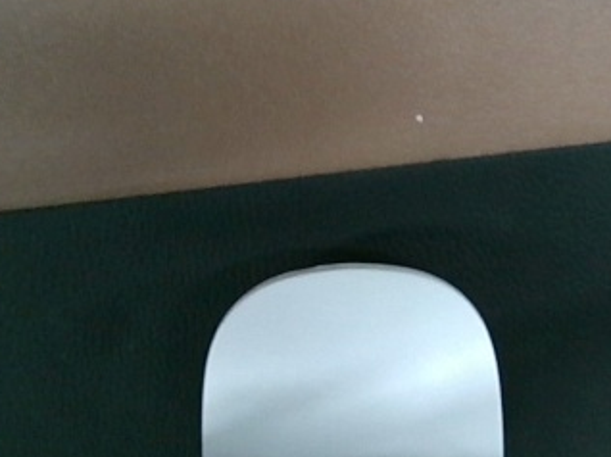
The camera is separated from the mouse @ (356, 434) by 145 millimetres.
The estimated depth of point (392, 423) from the camera is 145 millimetres.
The distance from the camera to point (108, 240) comes out to 162 millimetres.
Point (329, 96) has a depth from the camera of 149 millimetres.
The straight-line distance between the mouse @ (356, 434) and point (362, 406) is 6 millimetres.
